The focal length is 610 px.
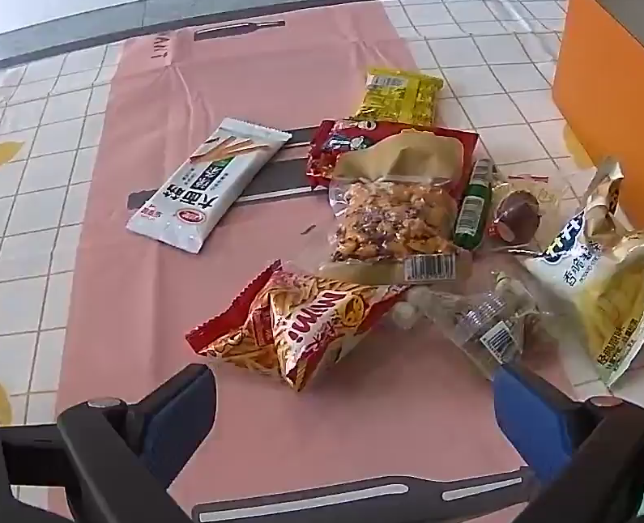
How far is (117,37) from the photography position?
156.4cm

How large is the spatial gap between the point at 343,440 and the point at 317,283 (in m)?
0.090

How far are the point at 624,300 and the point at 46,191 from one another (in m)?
0.449

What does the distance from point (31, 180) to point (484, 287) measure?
388 millimetres

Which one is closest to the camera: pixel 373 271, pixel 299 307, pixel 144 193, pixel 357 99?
pixel 299 307

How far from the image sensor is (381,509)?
28.6 centimetres

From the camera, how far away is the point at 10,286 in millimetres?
415

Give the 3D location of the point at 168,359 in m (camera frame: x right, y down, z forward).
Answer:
(-0.095, 0.061, 0.366)

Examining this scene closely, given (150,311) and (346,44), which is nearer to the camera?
(150,311)

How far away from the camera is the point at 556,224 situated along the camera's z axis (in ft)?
1.374

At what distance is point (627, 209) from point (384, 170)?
187 mm

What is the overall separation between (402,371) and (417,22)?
441mm

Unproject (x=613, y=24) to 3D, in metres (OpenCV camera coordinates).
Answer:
(0.212, -0.173, 0.384)

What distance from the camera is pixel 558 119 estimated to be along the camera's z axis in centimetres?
50.6

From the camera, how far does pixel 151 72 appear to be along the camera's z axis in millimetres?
595

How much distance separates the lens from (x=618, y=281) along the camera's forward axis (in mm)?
312

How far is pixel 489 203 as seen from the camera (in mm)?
410

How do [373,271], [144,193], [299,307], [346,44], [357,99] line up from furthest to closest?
[346,44]
[357,99]
[144,193]
[373,271]
[299,307]

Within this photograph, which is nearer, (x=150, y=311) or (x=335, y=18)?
(x=150, y=311)

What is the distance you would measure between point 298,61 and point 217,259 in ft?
0.871

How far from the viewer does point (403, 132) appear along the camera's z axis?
1.493 ft

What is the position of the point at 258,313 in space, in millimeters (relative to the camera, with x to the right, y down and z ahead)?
(-34, 28, 330)

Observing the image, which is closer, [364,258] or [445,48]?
[364,258]
